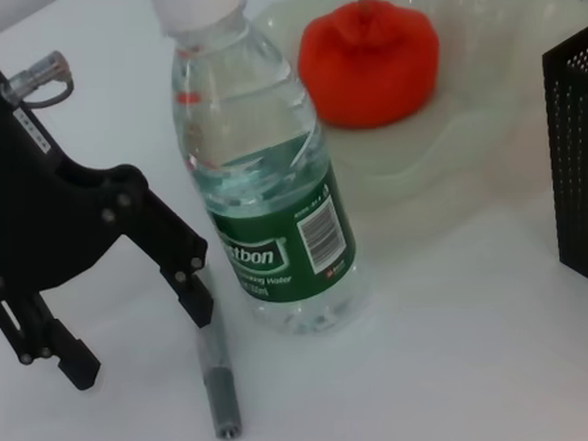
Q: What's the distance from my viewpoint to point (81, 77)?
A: It's about 631 mm away.
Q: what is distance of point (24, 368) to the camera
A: 398 mm or so.
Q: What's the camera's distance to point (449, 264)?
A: Estimated at 372 mm.
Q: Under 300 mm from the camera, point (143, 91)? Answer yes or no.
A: No.
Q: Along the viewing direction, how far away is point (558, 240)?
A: Close to 346 mm.
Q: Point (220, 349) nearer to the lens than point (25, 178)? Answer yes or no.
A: No.
